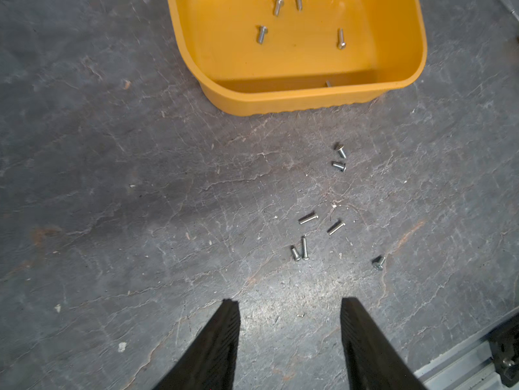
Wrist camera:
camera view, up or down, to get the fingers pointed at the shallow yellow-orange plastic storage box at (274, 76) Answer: Up
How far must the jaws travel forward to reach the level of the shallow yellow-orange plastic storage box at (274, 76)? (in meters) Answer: 0.21 metres
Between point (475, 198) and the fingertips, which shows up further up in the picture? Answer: Point (475, 198)
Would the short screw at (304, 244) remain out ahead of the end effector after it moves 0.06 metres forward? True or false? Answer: True
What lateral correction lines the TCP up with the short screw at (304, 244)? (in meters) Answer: 0.02 metres to the right
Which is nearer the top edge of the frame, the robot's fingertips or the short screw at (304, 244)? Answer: The short screw at (304, 244)
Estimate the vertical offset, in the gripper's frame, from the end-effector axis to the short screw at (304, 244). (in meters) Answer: 0.07 metres down
